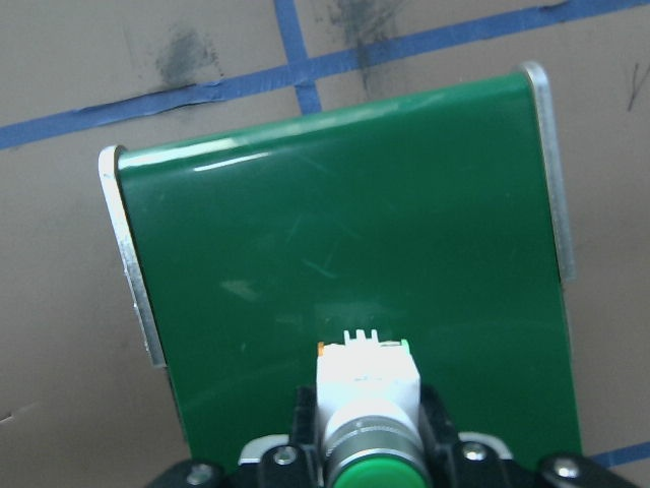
[request] Which is farther away in this picture, pixel (111,286) or pixel (327,423)? Reply in plain English.
[reply] Between pixel (111,286) and pixel (327,423), the more distant from the lens is pixel (111,286).
[request] Has pixel (163,39) got more than 12 inches of space between it and the camera? Reply YES or NO.
[reply] NO
[request] Which has the lower depth value, pixel (70,459) or pixel (354,189)? Reply in plain English.
[reply] Comparing how far pixel (70,459) and pixel (354,189) are from the camera, the nearer is pixel (354,189).
[request] Estimate the real-world distance between pixel (111,286) and pixel (163,39). Reply in plain English.
[reply] Measured point to point, pixel (111,286) and pixel (163,39) are 5.0 inches apart.
[request] What distance is pixel (233,210) from the camera at? Reply in plain English.
[reply] Pixel (233,210) sits 6.7 inches from the camera.
[request] Guess how far pixel (63,48) is from the lens. Reply in plain English.
[reply] The photo places pixel (63,48) at a depth of 8.9 inches.
[request] If you stretched a string from pixel (354,189) straight to pixel (70,459), how long would it be? Reply in plain English.
[reply] The straight-line distance between pixel (354,189) and pixel (70,459) is 8.6 inches.
